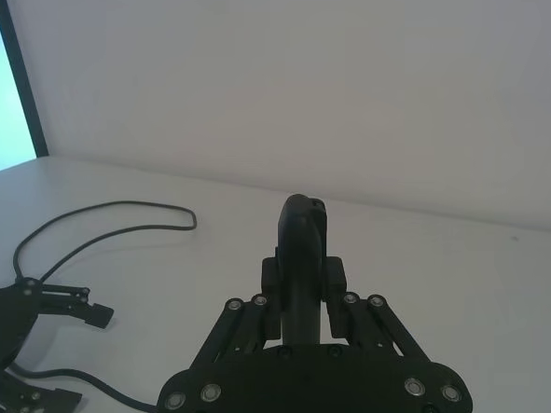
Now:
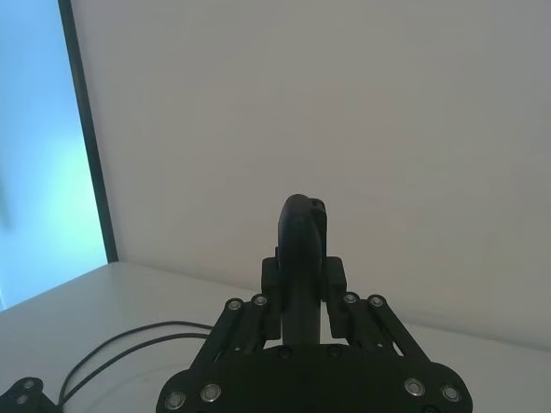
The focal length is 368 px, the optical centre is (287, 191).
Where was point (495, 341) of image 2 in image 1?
[417, 215]
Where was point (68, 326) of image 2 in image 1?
[3, 211]
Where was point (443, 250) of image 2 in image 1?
[380, 135]
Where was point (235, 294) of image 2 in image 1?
[181, 182]
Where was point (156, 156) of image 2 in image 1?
[87, 35]
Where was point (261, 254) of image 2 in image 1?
[207, 144]
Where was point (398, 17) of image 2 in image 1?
out of view
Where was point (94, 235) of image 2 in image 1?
[17, 129]
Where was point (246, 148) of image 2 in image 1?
[191, 28]
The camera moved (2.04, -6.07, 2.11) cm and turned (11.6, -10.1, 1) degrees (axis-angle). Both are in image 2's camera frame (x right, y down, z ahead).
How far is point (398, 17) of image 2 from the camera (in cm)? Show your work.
In image 1: out of view, so can't triangulate
Depth: about 45.8 cm
